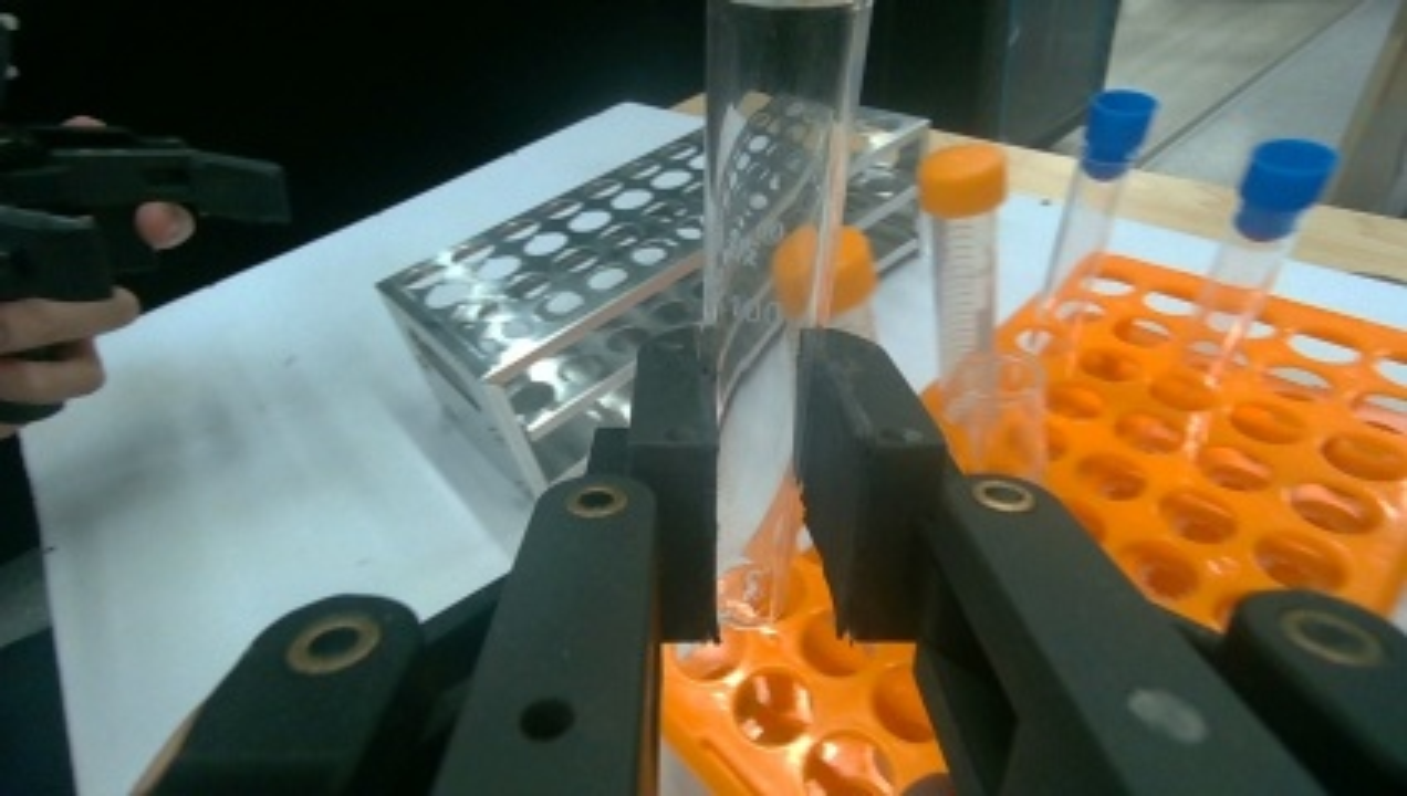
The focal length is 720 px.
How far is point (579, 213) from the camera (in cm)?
32.1
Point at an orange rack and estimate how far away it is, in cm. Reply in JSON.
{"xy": [1232, 489], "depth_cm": 19.6}
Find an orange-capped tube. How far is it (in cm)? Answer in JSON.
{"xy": [963, 170], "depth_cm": 17.4}
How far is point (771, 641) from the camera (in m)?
0.178
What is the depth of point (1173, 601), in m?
0.172
